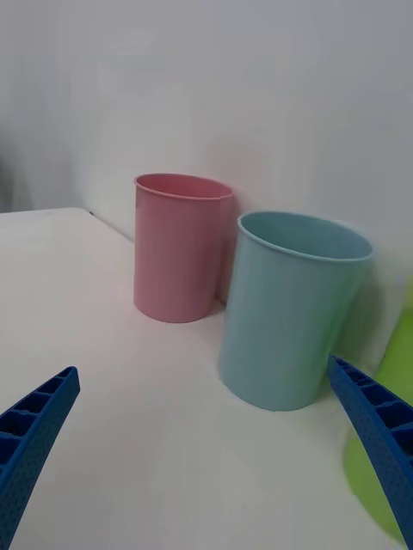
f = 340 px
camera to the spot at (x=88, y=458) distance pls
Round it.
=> Approximately 14 inches.
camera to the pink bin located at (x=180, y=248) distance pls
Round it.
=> Approximately 21 inches.
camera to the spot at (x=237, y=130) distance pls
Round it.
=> Approximately 22 inches.
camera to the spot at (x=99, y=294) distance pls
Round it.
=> Approximately 25 inches.
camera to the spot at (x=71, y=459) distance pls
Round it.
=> Approximately 14 inches.
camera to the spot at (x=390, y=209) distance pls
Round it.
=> Approximately 16 inches.
